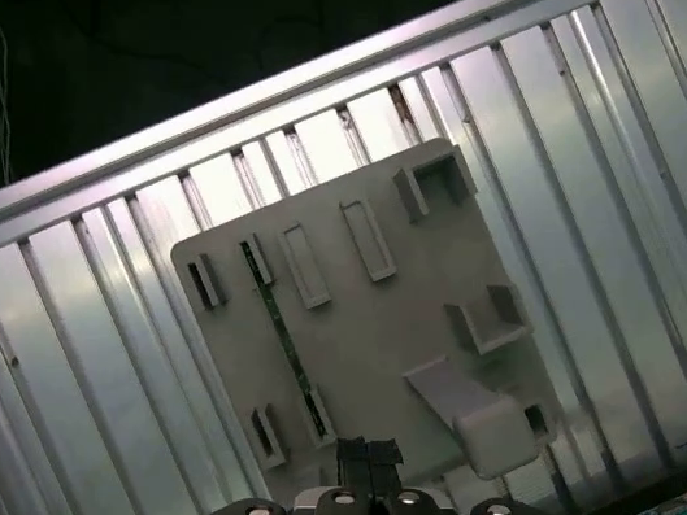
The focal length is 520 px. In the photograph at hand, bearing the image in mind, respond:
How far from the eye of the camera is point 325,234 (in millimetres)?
351

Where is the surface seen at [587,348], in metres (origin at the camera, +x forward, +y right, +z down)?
(0.367, 0.175, 0.065)

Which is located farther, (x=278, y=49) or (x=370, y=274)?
(x=278, y=49)

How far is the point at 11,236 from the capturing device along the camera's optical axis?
0.349 m

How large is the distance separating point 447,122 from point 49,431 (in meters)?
0.352

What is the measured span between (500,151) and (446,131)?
0.042 meters

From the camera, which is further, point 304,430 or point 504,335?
point 304,430

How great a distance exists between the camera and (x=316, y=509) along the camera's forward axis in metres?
0.111

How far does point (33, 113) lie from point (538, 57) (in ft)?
3.969

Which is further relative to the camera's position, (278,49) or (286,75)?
(278,49)

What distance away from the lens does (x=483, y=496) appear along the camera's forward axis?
0.361 meters

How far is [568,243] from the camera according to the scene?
369 mm

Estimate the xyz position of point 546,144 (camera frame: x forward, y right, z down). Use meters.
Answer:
(0.370, 0.145, -0.081)

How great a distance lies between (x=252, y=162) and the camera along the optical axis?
35.9 centimetres

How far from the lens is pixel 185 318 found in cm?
35.6

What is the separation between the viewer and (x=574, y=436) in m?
0.365

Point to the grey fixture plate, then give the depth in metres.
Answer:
[374,323], 0.352 metres

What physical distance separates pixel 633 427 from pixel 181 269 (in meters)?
0.335
